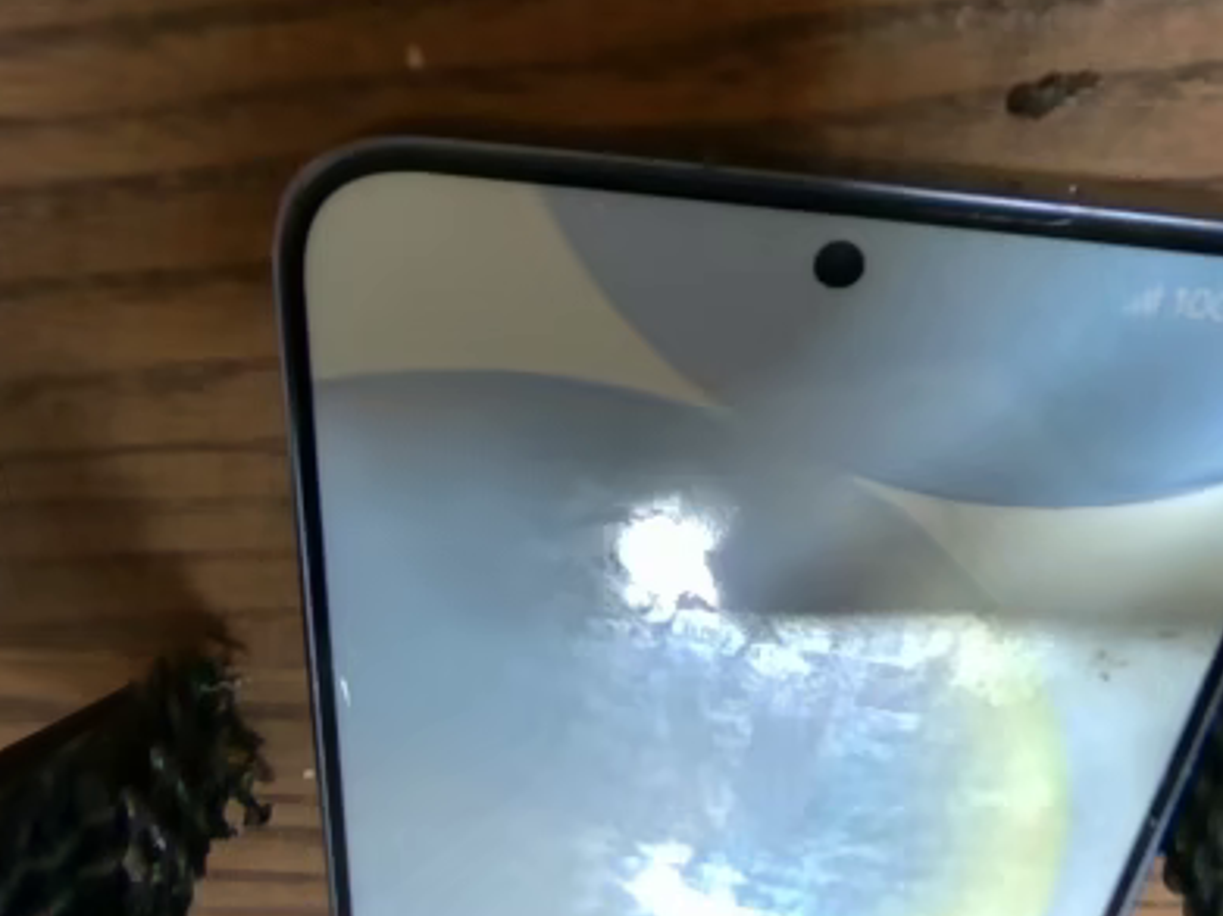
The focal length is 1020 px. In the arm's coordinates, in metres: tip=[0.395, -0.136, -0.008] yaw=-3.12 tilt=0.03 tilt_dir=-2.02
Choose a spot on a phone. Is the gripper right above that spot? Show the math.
Phone: at (805, 464)
Going straight down, the gripper lands at: (696, 729)
Error right in the picture ≈ 0.009 m
Error up in the picture ≈ 0.032 m
Picture right, in the arm's axes = (cos(yaw), sin(yaw)) = (cos(-3.12), sin(-3.12)) = (-1.000, -0.022)
Picture up, in the arm's axes = (-sin(yaw), cos(yaw)) = (0.022, -1.000)
Move = error right × picture right + error up × picture up = 0.009 × (-1.000, -0.022) + 0.032 × (0.022, -1.000) = (-0.008, -0.032) m
Goal = tip + move = (0.395, -0.136) + (-0.008, -0.032) = (0.387, -0.168) m
Length of the move = √((-0.008)² + (-0.032)²) = 0.033 m
Lined up (within 0.02 m)? 0.033 ≥ 0.02, so no
